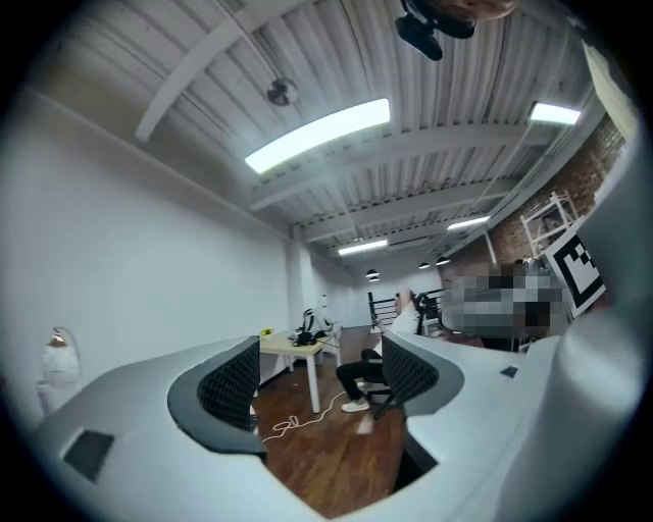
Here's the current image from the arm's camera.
The photo places the spot at pixel (x=314, y=396) at a depth of 1.32 m.
The range from the camera to the spot at pixel (x=284, y=254) is 3.08 m.
Between the spot at pixel (x=359, y=127) and the spot at pixel (x=303, y=288), the greater distance from the camera belongs to the spot at pixel (x=303, y=288).
Depth-wise, of the spot at pixel (x=201, y=153) and the spot at pixel (x=327, y=258), the nearer is the spot at pixel (x=201, y=153).
The segment joining the spot at pixel (x=327, y=258) and the spot at pixel (x=359, y=127) has a length of 4.48 m.
The camera is separated from the spot at pixel (x=269, y=350) by 1.55 m.
